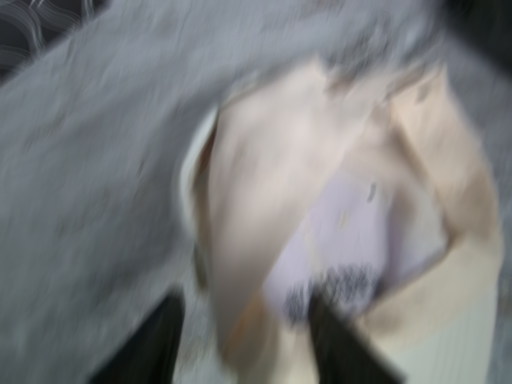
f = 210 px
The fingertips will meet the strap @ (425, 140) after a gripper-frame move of 146 mm right, 38 mm up and 107 mm forward.
